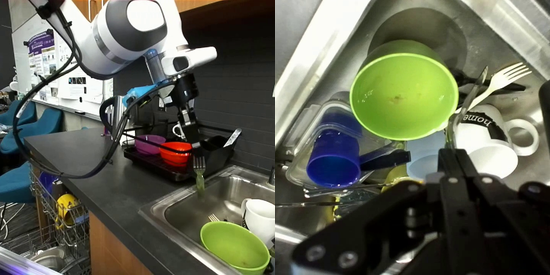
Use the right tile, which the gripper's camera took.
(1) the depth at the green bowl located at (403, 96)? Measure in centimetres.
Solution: I'd estimate 42.0 cm.
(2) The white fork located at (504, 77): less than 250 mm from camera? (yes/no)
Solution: No.
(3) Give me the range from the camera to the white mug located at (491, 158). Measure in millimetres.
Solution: 439 mm, roughly.
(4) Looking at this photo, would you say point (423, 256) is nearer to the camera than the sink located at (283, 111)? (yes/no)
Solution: Yes.
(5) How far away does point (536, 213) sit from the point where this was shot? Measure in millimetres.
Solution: I'd estimate 98 mm.
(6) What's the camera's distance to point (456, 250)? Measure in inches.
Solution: 3.0 in, roughly.
